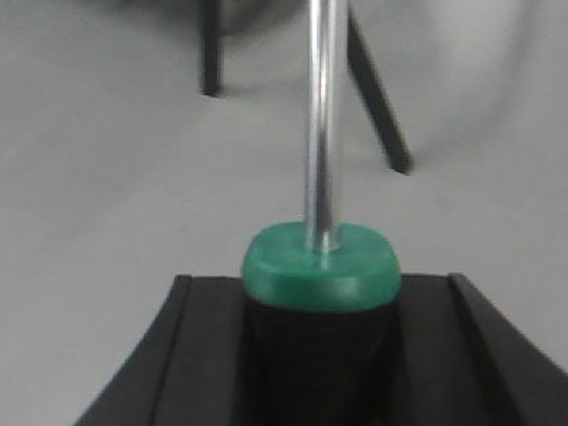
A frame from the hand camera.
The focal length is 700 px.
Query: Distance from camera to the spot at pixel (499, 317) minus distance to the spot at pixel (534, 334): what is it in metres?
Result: -1.19 m.
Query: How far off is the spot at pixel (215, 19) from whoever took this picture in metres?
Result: 1.54 m.
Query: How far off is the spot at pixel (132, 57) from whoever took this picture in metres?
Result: 1.93 m.
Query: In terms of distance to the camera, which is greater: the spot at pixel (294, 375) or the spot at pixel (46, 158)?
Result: The spot at pixel (46, 158).
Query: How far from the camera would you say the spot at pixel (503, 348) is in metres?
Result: 0.09 m.
